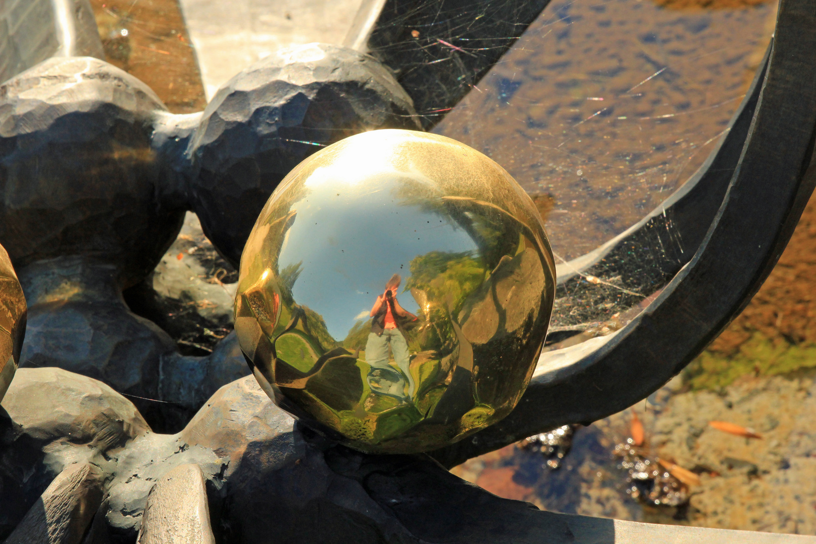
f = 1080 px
[request] Compute the depth of the golden reflective sphere @ column 397, row 291 in camera coordinates. (Unit: millimeters)
[reply] 320 millimeters
[request] What is the direct line distance between the spot at column 257, row 415 and the spot at column 440, row 228 (millimeters)?
[reply] 121 millimeters
[request] What's the camera's distance to the spot at column 252, row 119 (millimeters)?
[reply] 457 millimeters
[request] How far is the spot at column 257, row 415 from where the picture was taken (millimeters)?
[reply] 402 millimeters
[request] What distance separates the spot at column 440, row 228 from the camera (millimeters)?
[reply] 325 millimeters
